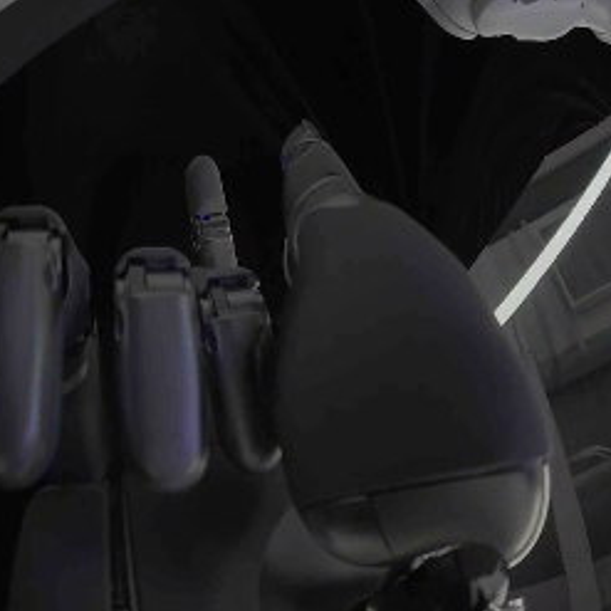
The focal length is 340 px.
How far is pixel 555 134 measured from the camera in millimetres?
1072

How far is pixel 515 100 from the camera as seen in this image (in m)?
0.953

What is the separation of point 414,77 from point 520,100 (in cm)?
48.7

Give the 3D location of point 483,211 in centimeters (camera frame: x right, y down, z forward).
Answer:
(68.5, -26.7, 115.1)

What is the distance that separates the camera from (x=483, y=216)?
1163mm

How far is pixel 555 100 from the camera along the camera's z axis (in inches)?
39.00

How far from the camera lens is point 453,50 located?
32.26 inches

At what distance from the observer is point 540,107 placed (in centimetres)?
99.2

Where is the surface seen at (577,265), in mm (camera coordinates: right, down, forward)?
(1895, -140, 1880)

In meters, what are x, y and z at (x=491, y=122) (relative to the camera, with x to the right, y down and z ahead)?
(0.647, -0.479, 0.969)

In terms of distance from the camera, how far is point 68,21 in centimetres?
23.6

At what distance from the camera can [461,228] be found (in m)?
1.161

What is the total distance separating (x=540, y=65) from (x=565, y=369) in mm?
1725

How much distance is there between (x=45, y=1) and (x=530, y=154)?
4.828 feet

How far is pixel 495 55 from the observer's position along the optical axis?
0.857 metres
